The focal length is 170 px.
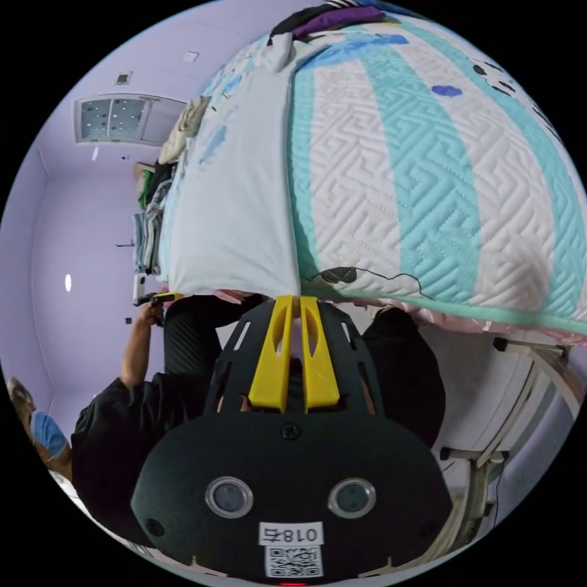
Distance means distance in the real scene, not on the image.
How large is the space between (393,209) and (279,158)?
0.488 feet

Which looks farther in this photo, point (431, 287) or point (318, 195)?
point (318, 195)

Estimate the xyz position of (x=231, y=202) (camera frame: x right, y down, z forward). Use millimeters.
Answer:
(-109, -165, 253)

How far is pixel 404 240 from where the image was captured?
11.6cm

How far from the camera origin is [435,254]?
0.10 m

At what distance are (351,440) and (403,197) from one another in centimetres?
15.4

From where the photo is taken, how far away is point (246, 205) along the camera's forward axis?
0.23 metres

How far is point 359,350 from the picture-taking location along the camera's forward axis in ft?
0.26

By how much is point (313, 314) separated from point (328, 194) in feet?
0.39

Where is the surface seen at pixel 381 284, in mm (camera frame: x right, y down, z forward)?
(80, -14, 147)

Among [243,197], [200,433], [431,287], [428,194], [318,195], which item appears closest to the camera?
[200,433]

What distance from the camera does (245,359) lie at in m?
0.07

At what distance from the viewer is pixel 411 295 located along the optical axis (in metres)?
0.14

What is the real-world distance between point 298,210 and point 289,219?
0.049 ft

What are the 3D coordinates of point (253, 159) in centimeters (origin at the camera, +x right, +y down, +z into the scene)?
(-6.4, -21.3, 20.8)

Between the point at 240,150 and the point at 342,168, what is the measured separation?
228 millimetres

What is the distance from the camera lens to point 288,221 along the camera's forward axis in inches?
6.85

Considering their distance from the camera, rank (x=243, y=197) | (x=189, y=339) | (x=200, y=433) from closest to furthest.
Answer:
1. (x=200, y=433)
2. (x=243, y=197)
3. (x=189, y=339)

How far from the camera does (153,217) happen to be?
677 millimetres

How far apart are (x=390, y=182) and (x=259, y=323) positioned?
0.14 meters

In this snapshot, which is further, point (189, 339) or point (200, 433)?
point (189, 339)

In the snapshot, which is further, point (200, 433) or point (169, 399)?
point (169, 399)

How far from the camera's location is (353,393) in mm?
60
